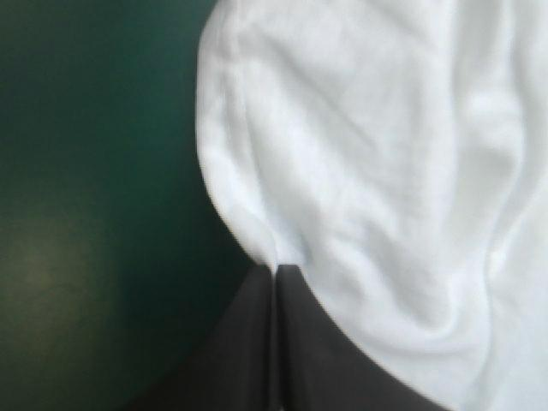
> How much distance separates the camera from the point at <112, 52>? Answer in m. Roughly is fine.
0.15 metres
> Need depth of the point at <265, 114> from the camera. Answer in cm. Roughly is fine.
14 centimetres
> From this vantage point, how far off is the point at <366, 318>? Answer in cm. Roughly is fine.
14 centimetres
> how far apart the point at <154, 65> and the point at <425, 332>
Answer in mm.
130 millimetres
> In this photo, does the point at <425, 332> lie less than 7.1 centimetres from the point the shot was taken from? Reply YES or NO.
NO
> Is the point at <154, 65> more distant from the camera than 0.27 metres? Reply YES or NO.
NO
